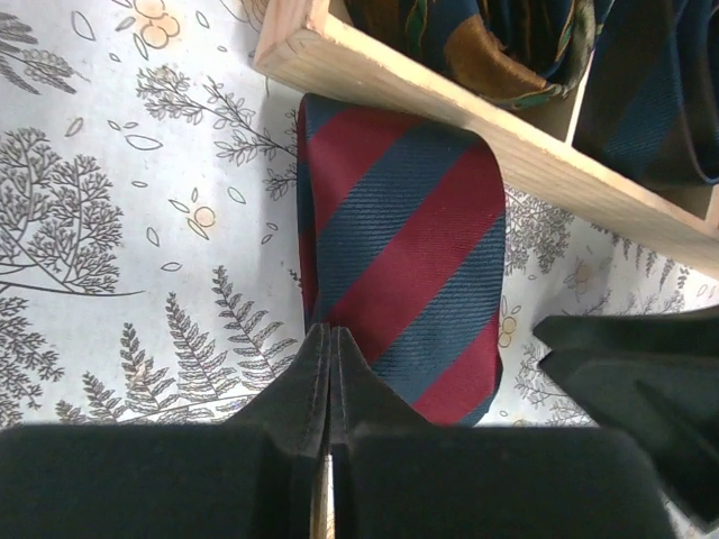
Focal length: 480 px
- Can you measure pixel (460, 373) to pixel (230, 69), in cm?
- Around 13.2cm.
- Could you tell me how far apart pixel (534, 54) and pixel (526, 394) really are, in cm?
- Around 17.6cm.
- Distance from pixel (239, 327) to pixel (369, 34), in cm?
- Around 12.1cm.
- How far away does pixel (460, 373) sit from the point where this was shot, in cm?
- Around 15.1cm.
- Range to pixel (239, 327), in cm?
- Around 18.3cm.
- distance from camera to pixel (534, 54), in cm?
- Around 16.4cm.
